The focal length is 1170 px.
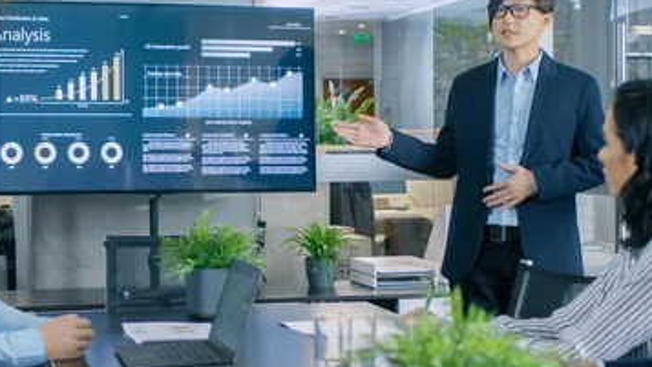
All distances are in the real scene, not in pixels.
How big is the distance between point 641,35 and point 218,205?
1821 mm

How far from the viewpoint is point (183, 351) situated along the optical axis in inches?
103

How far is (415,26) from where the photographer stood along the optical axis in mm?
8128

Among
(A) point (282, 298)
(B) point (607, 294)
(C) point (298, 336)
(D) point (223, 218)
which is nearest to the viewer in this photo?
(B) point (607, 294)

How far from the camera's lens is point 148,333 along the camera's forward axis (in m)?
2.90

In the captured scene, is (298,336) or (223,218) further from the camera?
(223,218)

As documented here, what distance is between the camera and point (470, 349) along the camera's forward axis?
55.9 inches

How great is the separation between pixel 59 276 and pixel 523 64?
2119 mm

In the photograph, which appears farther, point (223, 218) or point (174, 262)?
point (223, 218)

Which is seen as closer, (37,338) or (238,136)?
(37,338)

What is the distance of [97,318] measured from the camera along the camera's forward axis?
327cm

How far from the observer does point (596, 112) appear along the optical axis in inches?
149

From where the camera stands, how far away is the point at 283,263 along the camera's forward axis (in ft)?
17.1

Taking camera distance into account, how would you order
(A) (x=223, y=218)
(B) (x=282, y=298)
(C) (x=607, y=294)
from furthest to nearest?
(A) (x=223, y=218) → (B) (x=282, y=298) → (C) (x=607, y=294)

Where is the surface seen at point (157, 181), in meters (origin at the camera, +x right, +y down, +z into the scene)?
(-0.65, -0.01, 4.50)

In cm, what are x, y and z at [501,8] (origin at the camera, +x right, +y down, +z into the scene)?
(56, -56, 375)

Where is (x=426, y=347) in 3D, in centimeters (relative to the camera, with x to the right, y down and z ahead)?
(12, 20, 144)

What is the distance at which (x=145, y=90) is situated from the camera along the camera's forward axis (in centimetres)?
446

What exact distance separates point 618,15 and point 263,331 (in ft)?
7.47

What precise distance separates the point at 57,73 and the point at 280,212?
1.63 metres

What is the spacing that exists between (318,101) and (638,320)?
9.82ft

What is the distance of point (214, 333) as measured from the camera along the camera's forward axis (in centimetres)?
267

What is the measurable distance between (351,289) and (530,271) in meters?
1.50
